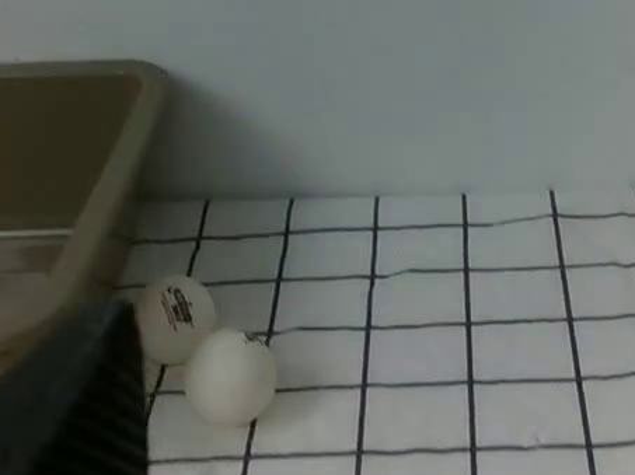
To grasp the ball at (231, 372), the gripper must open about 3.9 cm.
